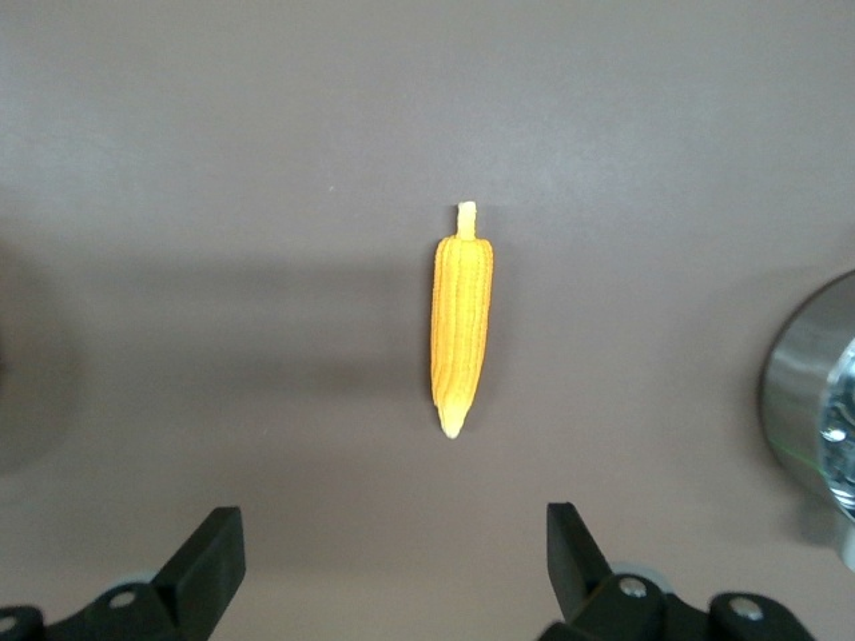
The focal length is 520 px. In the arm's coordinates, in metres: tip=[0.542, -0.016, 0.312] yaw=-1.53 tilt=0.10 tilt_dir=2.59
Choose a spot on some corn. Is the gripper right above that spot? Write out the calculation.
Corn: at (461, 313)
Spot straight below the gripper: (432, 329)
Offset right in the picture ≈ 0.024 m
Offset up in the picture ≈ 0.016 m
Picture right, in the arm's axes = (cos(yaw), sin(yaw)) = (cos(-1.53), sin(-1.53)) = (0.041, -0.999)
Picture up, in the arm's axes = (-sin(yaw), cos(yaw)) = (0.999, 0.041)
Move = offset right × picture right + offset up × picture up = 0.024 × (0.041, -0.999) + 0.016 × (0.999, 0.041) = (0.017, -0.023) m
Target = tip + move = (0.542, -0.016) + (0.017, -0.023) = (0.559, -0.039) m
Distance to move = √(0.017² + (-0.023)²) = 0.029 m
Lined up (within 0.02 m)? 0.029 ≥ 0.02, so no
